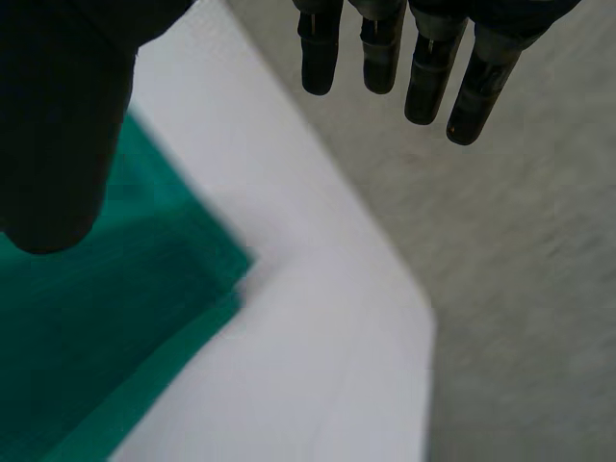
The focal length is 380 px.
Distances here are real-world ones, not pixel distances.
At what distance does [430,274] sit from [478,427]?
0.996 ft

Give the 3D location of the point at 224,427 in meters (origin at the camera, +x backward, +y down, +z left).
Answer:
(-0.231, 0.123, 0.049)

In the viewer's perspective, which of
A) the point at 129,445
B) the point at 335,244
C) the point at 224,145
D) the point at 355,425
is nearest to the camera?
the point at 129,445

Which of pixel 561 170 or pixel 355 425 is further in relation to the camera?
pixel 561 170

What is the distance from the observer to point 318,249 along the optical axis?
0.45 metres

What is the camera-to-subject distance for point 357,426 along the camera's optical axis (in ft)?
1.10

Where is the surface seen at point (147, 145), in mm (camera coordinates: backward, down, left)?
(-299, -65, 124)

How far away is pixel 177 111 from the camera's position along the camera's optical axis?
0.37 m

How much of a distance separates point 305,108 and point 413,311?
36.8 cm

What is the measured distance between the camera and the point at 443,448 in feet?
2.33

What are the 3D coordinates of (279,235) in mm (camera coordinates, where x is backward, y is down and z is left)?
(-400, 8, 26)

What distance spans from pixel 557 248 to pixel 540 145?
15.2 cm

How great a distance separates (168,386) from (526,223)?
0.53 m

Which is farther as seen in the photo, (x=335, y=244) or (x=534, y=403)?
(x=534, y=403)

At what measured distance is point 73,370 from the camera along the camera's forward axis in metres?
0.18

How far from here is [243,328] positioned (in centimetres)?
28.6

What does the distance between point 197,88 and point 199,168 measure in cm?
13.1

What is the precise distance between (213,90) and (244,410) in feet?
1.17

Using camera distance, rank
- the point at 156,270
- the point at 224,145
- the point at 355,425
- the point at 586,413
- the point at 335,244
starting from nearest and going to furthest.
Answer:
the point at 156,270
the point at 355,425
the point at 224,145
the point at 335,244
the point at 586,413

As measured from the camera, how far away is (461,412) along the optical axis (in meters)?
0.67

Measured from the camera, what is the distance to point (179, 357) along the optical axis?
23.1 centimetres

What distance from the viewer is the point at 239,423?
241 mm

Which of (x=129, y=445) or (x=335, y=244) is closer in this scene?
(x=129, y=445)
